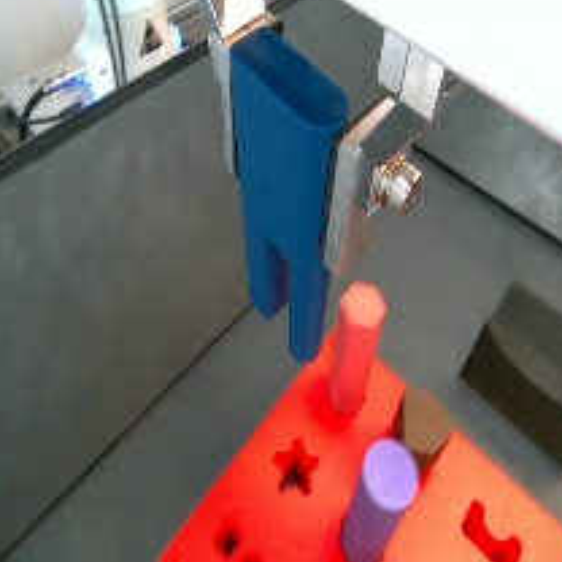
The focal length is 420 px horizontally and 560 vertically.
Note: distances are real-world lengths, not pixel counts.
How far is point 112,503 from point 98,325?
0.413 ft

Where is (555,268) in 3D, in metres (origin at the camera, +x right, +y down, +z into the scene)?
(0.349, -0.012, 0.546)

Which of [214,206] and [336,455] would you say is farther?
[214,206]

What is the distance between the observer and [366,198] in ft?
0.382

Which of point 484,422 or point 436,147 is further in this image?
point 436,147

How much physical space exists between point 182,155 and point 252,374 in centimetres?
19.2

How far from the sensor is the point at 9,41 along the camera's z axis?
0.738 meters

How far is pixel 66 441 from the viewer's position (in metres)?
0.386

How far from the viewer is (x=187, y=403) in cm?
43.8

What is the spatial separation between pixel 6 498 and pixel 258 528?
0.732ft

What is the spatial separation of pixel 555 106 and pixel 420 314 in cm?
45.8

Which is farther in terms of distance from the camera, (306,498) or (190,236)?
(190,236)

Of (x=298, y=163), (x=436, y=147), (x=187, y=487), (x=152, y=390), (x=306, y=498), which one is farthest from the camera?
(x=436, y=147)

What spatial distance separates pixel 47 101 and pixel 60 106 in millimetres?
26

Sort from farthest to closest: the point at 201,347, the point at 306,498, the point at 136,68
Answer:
1. the point at 136,68
2. the point at 201,347
3. the point at 306,498

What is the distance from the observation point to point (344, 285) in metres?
0.523

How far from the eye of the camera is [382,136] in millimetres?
110

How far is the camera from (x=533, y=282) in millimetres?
534

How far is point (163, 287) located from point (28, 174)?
147 millimetres

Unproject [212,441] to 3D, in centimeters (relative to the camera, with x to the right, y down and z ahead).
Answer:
(-6.9, 12.0, 41.8)

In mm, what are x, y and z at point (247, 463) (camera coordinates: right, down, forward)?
(-29, 117, 358)

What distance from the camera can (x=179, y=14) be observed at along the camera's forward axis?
0.896 meters

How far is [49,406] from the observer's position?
0.378m
